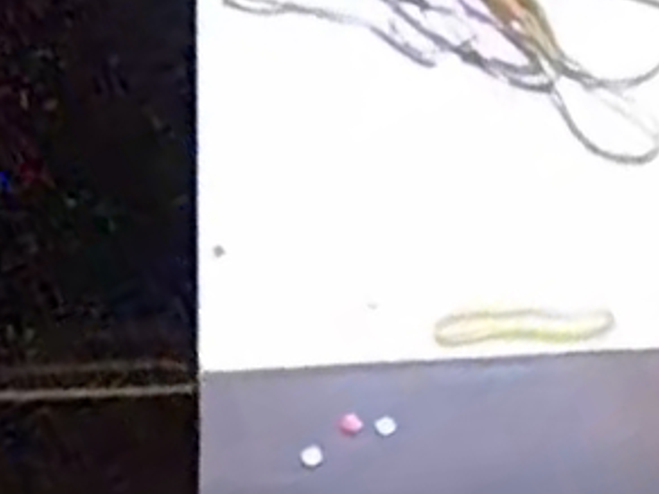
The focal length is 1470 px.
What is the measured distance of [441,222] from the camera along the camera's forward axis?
46.0 cm

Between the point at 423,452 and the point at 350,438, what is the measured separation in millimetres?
20

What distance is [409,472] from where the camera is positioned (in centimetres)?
40.4

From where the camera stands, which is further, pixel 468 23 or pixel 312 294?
pixel 468 23

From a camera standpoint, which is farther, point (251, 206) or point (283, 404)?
point (251, 206)

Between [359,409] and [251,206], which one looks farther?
[251,206]

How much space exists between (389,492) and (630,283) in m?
0.11

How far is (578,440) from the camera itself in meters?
0.41

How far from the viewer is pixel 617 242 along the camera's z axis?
1.513 ft

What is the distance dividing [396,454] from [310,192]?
100mm

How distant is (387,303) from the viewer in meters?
0.44

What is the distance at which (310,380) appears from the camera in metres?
0.42

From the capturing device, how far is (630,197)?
0.47 m

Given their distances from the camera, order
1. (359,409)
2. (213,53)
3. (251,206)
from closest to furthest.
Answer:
(359,409), (251,206), (213,53)

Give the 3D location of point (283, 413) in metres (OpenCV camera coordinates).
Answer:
(-0.013, 0.046, 0.413)

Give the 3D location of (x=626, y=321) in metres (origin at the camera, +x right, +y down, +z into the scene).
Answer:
(0.091, 0.023, 0.445)

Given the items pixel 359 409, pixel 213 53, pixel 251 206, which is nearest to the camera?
pixel 359 409

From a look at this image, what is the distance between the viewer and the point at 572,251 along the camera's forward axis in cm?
45.5

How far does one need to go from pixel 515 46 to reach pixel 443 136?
0.06 metres

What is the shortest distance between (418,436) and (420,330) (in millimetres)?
37

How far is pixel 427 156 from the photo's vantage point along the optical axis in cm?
47.8

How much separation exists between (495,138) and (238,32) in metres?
0.10

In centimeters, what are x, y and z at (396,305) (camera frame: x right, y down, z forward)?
(2.0, 1.8, 44.1)
